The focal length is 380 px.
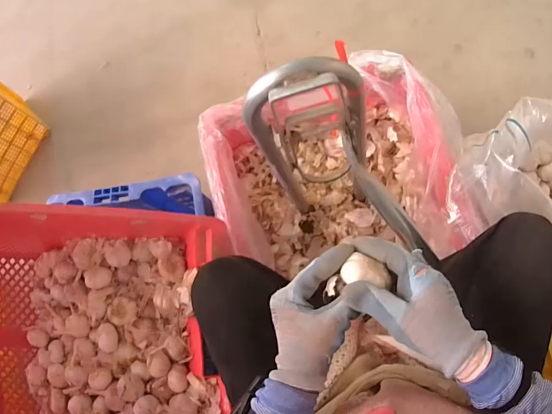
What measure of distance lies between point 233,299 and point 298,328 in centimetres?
14.9

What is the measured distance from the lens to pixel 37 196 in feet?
3.48

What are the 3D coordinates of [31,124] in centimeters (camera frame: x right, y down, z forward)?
(-82.0, -27.8, 105.2)

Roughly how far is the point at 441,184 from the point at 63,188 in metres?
1.07

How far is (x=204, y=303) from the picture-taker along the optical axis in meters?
0.48

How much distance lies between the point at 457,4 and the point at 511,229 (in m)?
0.92

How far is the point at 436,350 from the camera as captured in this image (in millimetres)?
307

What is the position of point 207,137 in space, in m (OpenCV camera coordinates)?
(-0.124, -0.125, 0.669)

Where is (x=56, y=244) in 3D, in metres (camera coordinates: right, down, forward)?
(-0.432, 0.070, 0.650)

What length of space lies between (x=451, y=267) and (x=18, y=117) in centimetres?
123.1

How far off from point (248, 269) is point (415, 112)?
0.40 m

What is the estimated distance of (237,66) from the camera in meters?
1.08

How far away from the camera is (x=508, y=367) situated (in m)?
0.28

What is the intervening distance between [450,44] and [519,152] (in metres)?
0.68

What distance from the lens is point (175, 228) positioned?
23.75 inches

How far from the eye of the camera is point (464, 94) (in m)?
0.94

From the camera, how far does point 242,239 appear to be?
0.65 m

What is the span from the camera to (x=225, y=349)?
466 millimetres
